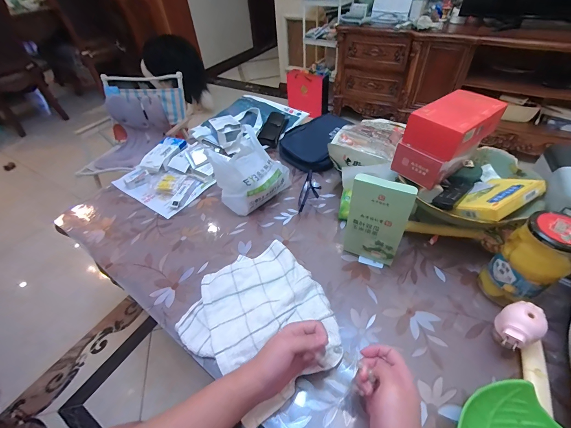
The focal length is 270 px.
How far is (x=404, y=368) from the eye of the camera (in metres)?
0.37

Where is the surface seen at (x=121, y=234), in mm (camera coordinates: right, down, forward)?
(-450, 56, 744)

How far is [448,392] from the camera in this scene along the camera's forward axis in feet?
1.43

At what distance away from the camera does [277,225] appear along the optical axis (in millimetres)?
721

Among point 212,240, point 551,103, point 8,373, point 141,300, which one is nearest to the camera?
point 141,300

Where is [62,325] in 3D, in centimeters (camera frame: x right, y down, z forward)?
(-106.9, 53.4, 130.2)

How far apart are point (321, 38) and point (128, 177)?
1.74 m

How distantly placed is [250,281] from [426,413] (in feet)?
1.23

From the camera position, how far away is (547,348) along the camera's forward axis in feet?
1.59

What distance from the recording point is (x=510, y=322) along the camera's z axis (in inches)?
17.33

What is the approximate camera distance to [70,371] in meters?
1.01

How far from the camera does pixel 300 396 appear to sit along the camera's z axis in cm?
44.6

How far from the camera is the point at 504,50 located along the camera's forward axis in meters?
1.57

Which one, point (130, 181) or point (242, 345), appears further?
point (130, 181)

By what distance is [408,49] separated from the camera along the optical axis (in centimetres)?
159.6

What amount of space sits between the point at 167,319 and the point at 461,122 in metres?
0.68

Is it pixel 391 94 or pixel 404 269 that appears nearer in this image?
pixel 404 269

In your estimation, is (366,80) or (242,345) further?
(366,80)

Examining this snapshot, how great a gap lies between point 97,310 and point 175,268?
40.39 inches

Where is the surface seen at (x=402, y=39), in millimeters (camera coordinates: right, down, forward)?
(686, -1023, 1591)

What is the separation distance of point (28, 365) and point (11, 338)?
5.88 inches

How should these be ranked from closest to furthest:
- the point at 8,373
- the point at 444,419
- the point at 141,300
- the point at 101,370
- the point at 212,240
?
the point at 444,419 → the point at 141,300 → the point at 212,240 → the point at 101,370 → the point at 8,373

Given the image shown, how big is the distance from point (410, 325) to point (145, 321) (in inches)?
40.46
